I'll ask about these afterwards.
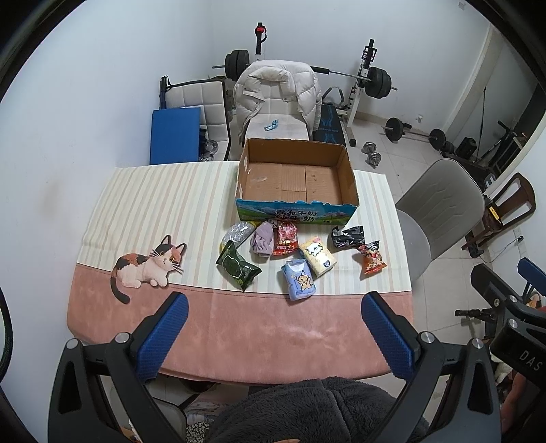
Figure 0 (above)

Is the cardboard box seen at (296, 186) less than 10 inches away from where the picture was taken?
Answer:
Nope.
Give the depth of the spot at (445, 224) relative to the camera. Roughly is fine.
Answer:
~32 inches.
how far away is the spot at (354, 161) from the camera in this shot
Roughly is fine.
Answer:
~69 inches.
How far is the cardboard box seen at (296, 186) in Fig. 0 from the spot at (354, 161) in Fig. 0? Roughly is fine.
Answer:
~53 inches.
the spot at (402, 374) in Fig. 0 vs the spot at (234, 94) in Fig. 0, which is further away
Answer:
The spot at (234, 94) in Fig. 0.
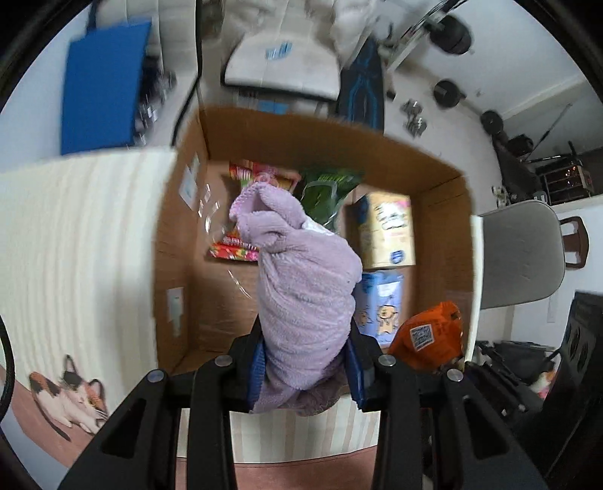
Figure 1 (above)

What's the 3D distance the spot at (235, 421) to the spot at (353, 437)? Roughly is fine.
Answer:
~8 inches.
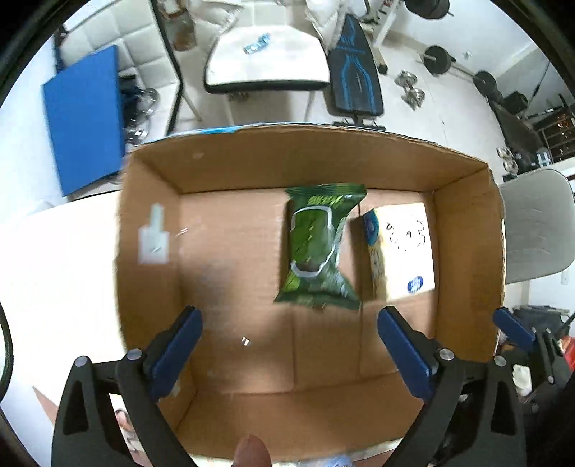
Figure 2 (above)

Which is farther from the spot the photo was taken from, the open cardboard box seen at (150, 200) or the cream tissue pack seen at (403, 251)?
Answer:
The cream tissue pack.
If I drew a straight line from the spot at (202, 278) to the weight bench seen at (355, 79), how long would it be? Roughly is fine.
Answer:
~48 inches.
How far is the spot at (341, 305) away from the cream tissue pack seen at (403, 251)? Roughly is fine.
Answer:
~3 inches.
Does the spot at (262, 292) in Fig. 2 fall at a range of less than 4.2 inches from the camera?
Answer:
Nope.
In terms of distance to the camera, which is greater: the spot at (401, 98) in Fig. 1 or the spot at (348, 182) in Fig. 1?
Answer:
The spot at (401, 98) in Fig. 1.
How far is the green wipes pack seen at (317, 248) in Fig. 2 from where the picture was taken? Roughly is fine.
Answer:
~8 inches.
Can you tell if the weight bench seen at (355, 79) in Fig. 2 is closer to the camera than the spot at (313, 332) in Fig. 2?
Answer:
Nope.
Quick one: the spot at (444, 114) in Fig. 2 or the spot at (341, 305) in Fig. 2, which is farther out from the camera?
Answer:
The spot at (444, 114) in Fig. 2.
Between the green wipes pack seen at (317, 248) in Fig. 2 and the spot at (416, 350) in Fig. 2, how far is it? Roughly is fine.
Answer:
~5 inches.
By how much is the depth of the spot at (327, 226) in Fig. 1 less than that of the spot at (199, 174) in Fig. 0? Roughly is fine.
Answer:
18 inches.
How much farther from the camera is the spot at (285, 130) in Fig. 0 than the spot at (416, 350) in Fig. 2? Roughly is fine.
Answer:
47 inches.
